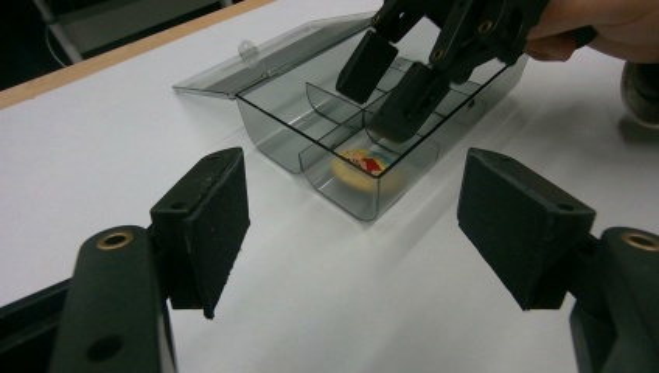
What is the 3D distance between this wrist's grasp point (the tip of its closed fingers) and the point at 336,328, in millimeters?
83

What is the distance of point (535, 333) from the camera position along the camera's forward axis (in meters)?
0.153

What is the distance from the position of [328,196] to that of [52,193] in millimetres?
200

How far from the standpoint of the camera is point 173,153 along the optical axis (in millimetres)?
261

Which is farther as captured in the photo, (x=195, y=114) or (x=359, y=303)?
(x=195, y=114)

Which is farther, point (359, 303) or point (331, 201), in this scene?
point (331, 201)

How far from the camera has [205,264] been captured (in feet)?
0.258

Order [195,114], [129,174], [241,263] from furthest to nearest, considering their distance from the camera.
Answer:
[195,114]
[129,174]
[241,263]

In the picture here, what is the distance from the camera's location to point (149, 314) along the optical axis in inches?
2.10

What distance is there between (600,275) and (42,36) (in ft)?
6.110

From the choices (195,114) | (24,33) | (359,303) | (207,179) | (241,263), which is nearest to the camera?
(207,179)

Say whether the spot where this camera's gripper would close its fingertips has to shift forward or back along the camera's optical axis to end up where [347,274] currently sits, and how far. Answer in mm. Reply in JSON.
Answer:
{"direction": "forward", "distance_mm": 69}

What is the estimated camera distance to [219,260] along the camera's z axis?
0.284 ft

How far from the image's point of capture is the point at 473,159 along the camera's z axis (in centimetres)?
10.0

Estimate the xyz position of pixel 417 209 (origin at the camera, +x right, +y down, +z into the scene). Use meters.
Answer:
(0.054, 0.014, 0.208)

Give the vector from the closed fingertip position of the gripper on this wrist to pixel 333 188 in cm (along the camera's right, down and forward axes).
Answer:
(-0.8, -0.1, 9.1)

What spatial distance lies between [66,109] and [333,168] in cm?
28.9

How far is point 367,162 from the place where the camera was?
0.718ft

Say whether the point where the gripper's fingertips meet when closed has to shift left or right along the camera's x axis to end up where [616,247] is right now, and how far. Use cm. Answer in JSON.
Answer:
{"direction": "right", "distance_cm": 4.6}

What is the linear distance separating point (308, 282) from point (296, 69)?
0.158 meters

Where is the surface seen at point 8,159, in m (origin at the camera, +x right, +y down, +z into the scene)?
(-0.260, -0.022, 0.271)

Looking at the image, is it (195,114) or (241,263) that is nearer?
(241,263)

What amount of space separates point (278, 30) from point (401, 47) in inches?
6.05

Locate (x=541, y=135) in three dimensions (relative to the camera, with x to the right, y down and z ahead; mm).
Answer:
(155, -37, 244)

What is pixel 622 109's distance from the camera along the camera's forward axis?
0.843 ft

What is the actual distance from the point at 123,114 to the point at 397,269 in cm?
27.7

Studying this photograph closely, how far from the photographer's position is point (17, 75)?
4.625 feet
